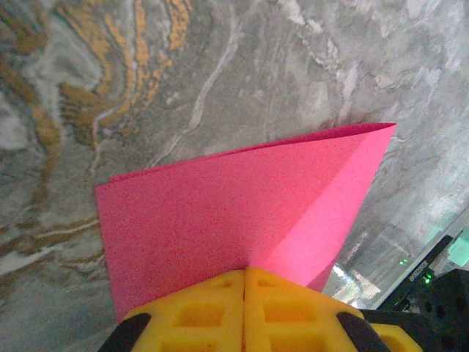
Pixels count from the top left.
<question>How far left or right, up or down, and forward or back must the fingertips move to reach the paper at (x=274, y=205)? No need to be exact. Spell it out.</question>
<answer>One centimetre right, three centimetres up and zero centimetres back.</answer>
